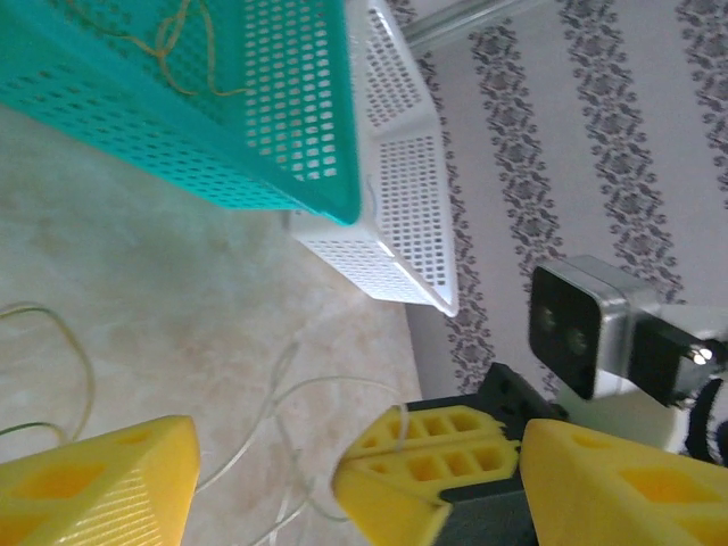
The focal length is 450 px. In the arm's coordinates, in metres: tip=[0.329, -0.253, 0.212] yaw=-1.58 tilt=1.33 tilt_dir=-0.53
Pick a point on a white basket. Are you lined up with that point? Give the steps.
White basket: at (398, 255)
Spot straight below the gripper: left of the image
Error right in the image ≈ 0.226 m
Error up in the image ≈ 0.206 m
Image right, in the arm's axes = (cos(yaw), sin(yaw)) = (cos(-1.58), sin(-1.58)) = (-0.009, -1.000)
Image up, in the arm's axes = (-sin(yaw), cos(yaw)) = (1.000, -0.009)
Move = error right · image right + error up · image up = 0.226 · (-0.009, -1.000) + 0.206 · (1.000, -0.009) = (0.204, -0.228) m
Target = tip + move = (0.329, -0.253) + (0.204, -0.228) = (0.533, -0.481) m
Length of the move = √(0.204² + (-0.228)²) = 0.306 m
Lined up (within 0.02 m)? 0.306 ≥ 0.02, so no
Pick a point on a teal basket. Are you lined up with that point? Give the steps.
Teal basket: at (274, 145)
Spot straight below the gripper: left of the image
Error right in the image ≈ 0.115 m
Error up in the image ≈ 0.268 m
Image right, in the arm's axes = (cos(yaw), sin(yaw)) = (cos(-1.58), sin(-1.58)) = (-0.009, -1.000)
Image up, in the arm's axes = (-sin(yaw), cos(yaw)) = (1.000, -0.009)
Move = error right · image right + error up · image up = 0.115 · (-0.009, -1.000) + 0.268 · (1.000, -0.009) = (0.267, -0.117) m
Target = tip + move = (0.329, -0.253) + (0.267, -0.117) = (0.596, -0.370) m
Length of the move = √(0.267² + (-0.117)²) = 0.292 m
Lined up (within 0.02 m)? 0.292 ≥ 0.02, so no
